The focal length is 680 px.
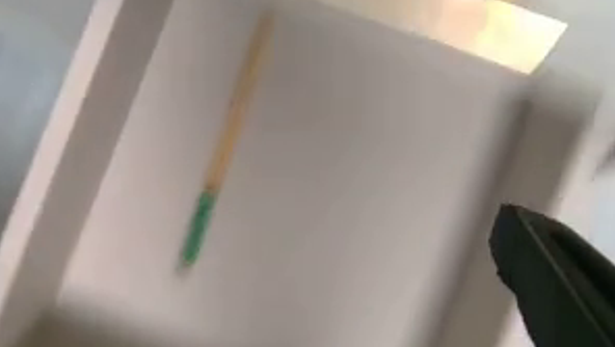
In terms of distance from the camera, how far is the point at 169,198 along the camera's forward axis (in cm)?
56.4

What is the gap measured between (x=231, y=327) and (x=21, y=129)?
19.24 inches

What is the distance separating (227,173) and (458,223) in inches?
7.57

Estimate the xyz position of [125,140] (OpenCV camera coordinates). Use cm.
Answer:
(-15.5, -2.9, 56.2)

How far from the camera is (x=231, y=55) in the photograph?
22.40 inches

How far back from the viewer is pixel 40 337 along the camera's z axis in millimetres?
533

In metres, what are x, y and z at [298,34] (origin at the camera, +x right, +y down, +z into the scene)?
(-0.011, -0.112, 0.572)

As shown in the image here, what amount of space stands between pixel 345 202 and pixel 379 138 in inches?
2.30

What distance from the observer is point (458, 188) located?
0.580m

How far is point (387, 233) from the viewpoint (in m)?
0.576

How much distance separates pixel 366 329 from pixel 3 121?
58.8 cm

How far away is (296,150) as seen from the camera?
0.572 m

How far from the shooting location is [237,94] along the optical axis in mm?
568

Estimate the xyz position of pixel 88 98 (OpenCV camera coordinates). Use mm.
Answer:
(-146, -50, 438)

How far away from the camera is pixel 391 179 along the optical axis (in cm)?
57.4

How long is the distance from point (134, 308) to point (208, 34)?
9.37 inches

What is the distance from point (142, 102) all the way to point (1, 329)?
0.733 ft

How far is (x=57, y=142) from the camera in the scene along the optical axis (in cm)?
42.4
